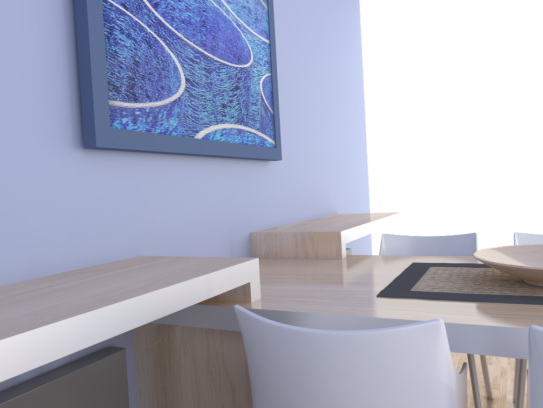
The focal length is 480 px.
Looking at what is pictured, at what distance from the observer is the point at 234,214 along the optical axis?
219cm

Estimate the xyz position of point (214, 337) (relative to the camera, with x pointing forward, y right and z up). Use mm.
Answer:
(1443, -174, -403)

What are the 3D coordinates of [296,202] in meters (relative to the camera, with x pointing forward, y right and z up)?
(2.83, 0.15, 0.01)

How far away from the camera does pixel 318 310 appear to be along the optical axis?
4.10ft

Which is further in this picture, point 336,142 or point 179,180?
point 336,142

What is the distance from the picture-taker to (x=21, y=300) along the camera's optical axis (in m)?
0.99

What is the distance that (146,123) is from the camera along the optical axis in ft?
5.20

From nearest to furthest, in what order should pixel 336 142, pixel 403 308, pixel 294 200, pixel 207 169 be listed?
pixel 403 308, pixel 207 169, pixel 294 200, pixel 336 142

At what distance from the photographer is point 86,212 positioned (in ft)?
4.70

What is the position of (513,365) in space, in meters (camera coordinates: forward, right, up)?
(2.62, 1.33, -0.89)

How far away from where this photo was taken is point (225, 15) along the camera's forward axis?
2053 millimetres

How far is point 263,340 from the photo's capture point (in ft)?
3.23

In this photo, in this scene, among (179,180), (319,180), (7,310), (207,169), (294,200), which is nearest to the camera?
(7,310)

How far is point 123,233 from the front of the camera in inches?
61.8

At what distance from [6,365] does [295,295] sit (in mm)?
866

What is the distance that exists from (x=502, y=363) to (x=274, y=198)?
158cm

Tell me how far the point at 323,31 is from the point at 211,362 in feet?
8.50

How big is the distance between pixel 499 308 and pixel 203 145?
1.19m

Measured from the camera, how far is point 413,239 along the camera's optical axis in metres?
2.36

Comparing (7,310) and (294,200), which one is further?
(294,200)

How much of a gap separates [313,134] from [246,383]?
2.01 meters

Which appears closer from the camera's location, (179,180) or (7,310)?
(7,310)

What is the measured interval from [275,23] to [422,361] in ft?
7.31
